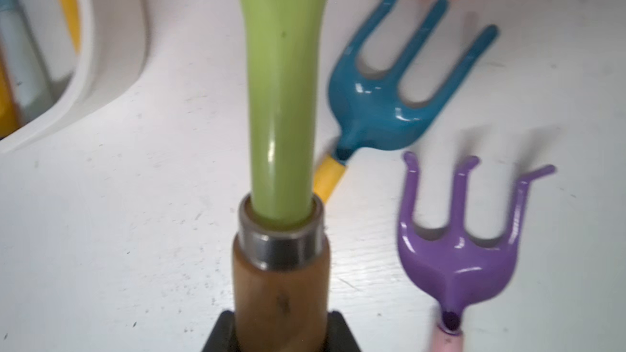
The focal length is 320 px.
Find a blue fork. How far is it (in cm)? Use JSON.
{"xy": [379, 123], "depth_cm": 21.3}
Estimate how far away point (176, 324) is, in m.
0.290
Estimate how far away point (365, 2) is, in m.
0.215
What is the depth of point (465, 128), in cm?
20.4
